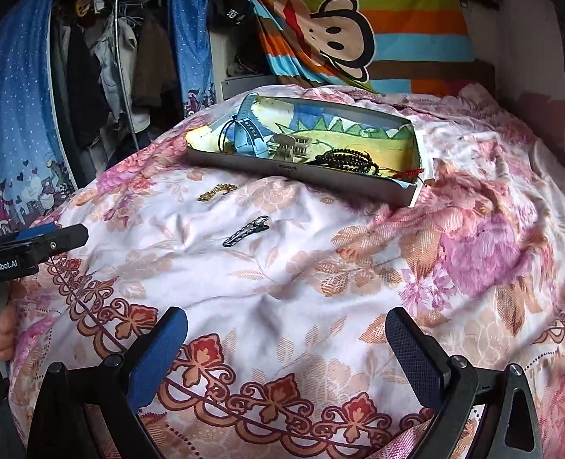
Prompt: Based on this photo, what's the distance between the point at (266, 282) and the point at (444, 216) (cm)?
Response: 19 cm or so.

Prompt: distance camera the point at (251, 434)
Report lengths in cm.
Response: Depth: 9 cm.

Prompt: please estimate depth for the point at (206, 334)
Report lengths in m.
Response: Around 0.12 m.

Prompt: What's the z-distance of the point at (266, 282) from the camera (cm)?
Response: Approximately 19 cm.

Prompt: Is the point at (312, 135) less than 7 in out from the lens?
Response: Nope

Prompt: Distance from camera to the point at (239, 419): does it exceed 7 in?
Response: Nope

